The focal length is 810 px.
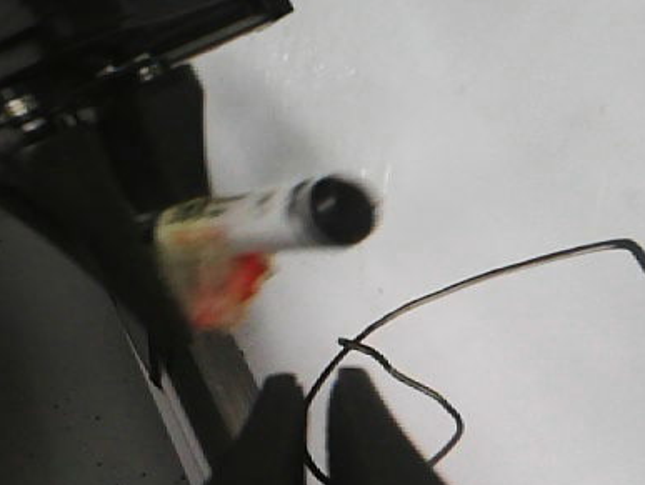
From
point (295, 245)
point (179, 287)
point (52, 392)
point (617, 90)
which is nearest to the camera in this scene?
point (295, 245)

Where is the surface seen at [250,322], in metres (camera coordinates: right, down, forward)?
(-0.031, 0.035, 0.358)

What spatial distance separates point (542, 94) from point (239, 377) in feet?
0.56

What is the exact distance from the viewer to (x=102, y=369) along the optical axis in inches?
50.01

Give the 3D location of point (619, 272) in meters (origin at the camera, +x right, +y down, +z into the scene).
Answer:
(0.103, 0.010, 0.286)

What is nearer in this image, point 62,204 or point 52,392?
point 62,204

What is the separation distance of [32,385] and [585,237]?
1142 millimetres

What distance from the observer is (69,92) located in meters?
0.21

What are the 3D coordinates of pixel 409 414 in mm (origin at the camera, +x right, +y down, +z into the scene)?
(33, 66, 316)

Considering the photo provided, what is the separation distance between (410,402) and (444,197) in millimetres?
81

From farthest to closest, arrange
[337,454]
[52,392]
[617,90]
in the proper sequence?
[52,392] > [617,90] > [337,454]

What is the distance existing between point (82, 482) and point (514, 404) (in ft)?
3.44

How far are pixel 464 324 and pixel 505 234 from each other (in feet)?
0.12

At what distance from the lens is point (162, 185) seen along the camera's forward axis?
229 mm

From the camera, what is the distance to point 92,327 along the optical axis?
129.4cm

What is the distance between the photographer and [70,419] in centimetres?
124.9

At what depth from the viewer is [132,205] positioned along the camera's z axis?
0.24 metres

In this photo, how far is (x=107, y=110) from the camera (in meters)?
0.22

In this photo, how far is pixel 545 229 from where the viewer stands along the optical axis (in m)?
0.30

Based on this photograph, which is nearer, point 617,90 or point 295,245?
point 295,245

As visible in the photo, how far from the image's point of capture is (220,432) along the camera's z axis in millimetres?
349

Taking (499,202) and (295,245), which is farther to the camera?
(499,202)

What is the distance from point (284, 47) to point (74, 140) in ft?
0.62
